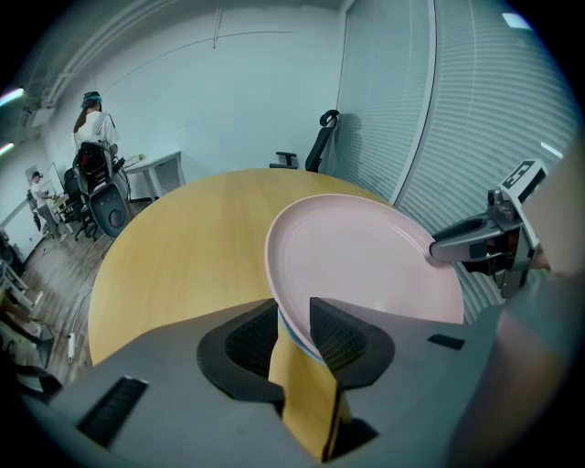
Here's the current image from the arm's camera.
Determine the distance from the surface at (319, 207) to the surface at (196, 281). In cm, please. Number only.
23.7
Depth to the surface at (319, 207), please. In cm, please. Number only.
18.6
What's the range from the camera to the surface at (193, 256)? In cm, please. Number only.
24.3
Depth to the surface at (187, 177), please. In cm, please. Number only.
164.3
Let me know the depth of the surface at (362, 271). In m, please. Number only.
0.149
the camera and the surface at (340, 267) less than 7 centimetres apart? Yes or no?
no
